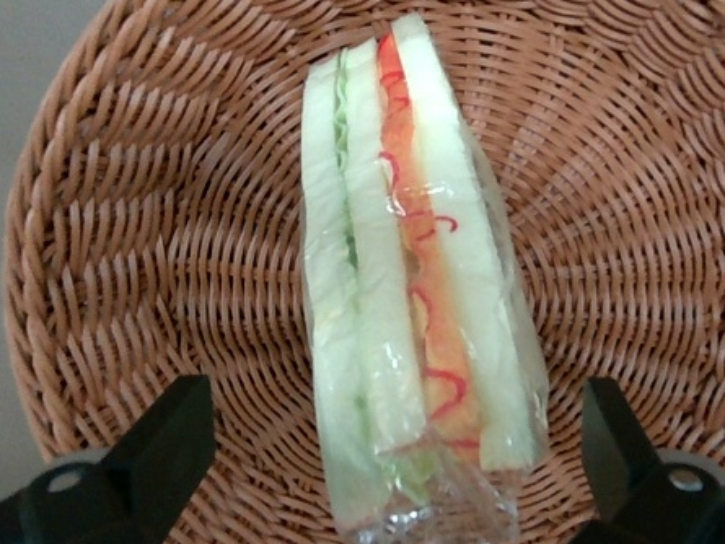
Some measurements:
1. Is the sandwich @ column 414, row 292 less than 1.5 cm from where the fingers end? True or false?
False
